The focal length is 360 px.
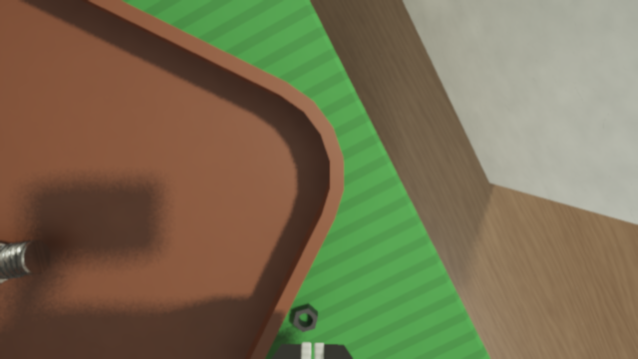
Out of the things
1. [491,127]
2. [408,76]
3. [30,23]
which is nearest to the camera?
[30,23]

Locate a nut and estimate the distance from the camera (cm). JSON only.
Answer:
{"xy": [305, 324], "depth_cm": 15.7}

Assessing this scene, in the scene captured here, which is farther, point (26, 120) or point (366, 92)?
point (366, 92)

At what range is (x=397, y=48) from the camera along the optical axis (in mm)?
1025

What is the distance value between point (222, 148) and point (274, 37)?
0.049 m

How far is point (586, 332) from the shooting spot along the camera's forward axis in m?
1.117

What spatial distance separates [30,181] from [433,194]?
103.2cm

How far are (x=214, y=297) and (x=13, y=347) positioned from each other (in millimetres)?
94

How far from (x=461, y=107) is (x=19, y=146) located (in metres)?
1.002

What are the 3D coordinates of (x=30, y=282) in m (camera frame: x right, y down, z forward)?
(-0.125, 0.045, 0.156)

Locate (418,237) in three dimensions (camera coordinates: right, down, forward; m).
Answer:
(0.042, 0.025, 0.154)

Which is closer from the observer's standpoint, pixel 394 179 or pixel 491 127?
pixel 394 179

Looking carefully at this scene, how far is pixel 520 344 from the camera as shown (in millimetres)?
1125

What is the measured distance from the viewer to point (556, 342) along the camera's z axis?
1.122 meters

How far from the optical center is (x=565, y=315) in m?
1.111

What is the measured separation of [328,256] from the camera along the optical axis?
0.156 m

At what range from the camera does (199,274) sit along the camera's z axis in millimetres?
155

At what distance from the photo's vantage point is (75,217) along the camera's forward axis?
0.152m
